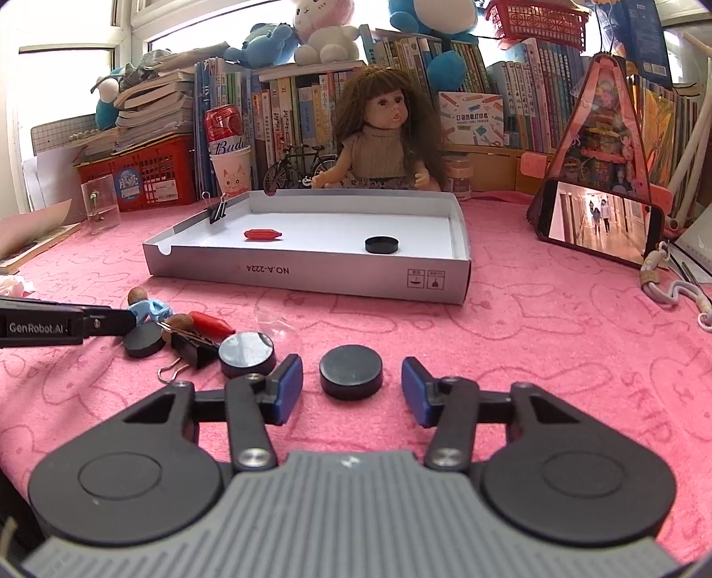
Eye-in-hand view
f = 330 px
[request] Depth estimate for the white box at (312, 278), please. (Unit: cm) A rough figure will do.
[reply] It's about 25 centimetres away.
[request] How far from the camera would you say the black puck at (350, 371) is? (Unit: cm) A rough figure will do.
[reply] The black puck at (350, 371) sits about 17 centimetres away.
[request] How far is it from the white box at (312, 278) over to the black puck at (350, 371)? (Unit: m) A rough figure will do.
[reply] approx 0.10 metres
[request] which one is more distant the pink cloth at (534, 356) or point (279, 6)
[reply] It would be point (279, 6).
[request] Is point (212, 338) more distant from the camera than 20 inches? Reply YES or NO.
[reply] NO
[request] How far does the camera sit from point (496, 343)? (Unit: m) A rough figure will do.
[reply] About 0.19 metres from the camera.
